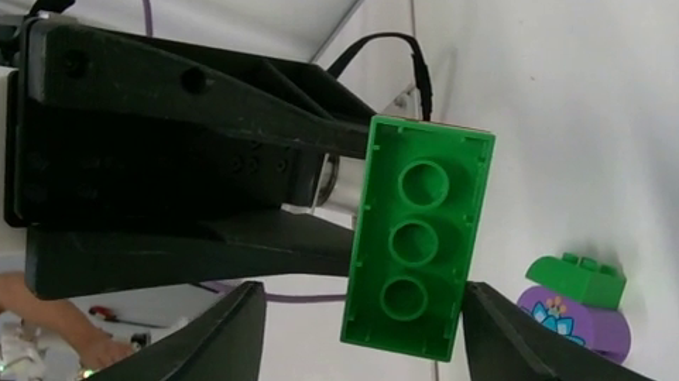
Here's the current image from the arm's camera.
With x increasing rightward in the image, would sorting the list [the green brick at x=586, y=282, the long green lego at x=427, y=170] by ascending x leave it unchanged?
No
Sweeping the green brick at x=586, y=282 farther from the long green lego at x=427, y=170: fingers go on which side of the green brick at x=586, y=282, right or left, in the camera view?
Left
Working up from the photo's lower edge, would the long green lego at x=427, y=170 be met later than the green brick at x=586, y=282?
Yes
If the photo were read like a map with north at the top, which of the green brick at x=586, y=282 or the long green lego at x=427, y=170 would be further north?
The long green lego
